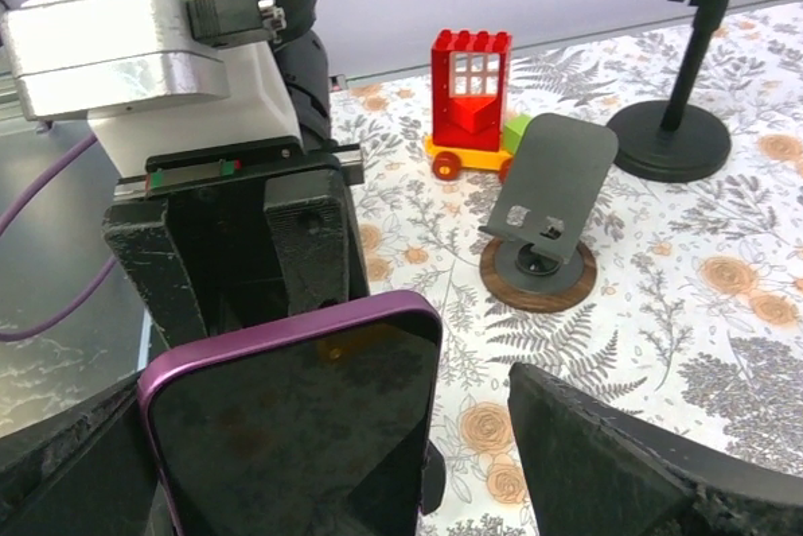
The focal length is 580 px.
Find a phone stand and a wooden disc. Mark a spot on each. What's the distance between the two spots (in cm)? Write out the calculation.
Phone stand: at (558, 204), depth: about 41.8 cm
Wooden disc: at (538, 303), depth: about 45.8 cm
Offset in the image plane: about 7.2 cm
Depth offset = 45.8 - 41.8 = 4.0 cm
Distance = sqrt(offset in the image plane^2 + depth offset^2) = sqrt(7.2^2 + 4.0^2) = 8.2 cm
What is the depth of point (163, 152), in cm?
18.1
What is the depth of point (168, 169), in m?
0.182
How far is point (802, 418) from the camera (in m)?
0.379
